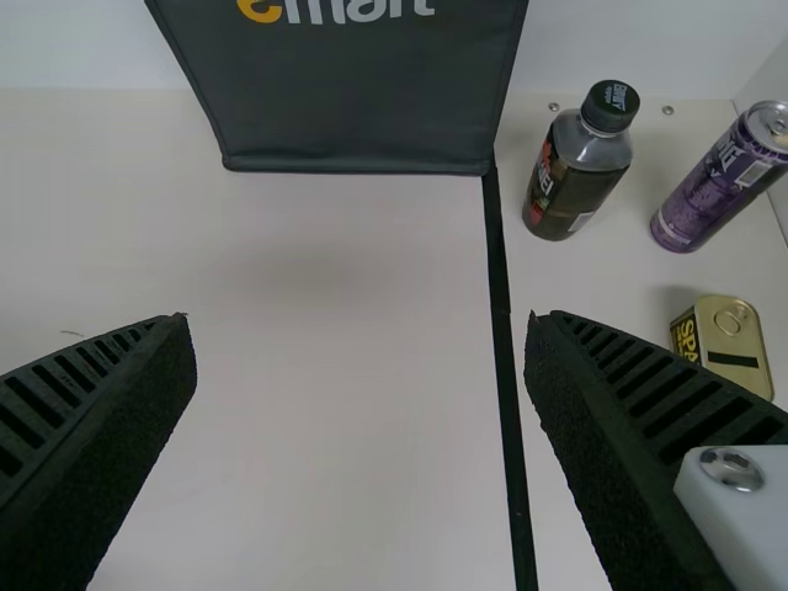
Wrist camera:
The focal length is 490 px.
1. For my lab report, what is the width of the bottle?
Measured across, the bottle comes to 7.3 cm.
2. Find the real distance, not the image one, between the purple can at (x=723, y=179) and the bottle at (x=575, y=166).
The purple can and the bottle sit about 13.1 cm from each other.
